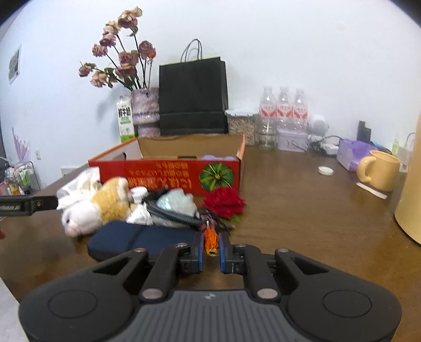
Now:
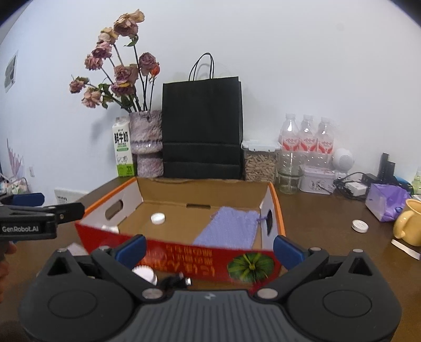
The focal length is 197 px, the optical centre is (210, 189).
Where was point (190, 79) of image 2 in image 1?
[182, 61]
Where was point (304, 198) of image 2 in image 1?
[280, 154]
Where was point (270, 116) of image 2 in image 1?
[251, 89]
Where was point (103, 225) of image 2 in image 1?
hidden
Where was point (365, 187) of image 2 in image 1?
[338, 147]
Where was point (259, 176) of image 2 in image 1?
hidden
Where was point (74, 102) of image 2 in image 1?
[82, 86]
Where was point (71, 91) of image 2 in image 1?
[80, 75]
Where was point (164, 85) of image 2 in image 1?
[160, 66]
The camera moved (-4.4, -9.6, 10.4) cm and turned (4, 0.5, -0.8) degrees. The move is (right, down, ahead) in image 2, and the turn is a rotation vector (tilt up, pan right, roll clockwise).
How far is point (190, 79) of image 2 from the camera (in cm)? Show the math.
In image 1: (182, 61)
Lens distortion: too large to triangulate
Depth by eye ≈ 62.2 cm
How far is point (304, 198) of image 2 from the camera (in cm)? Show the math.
In image 1: (280, 154)
Lens distortion: too large to triangulate
Depth by eye ≈ 50.0 cm
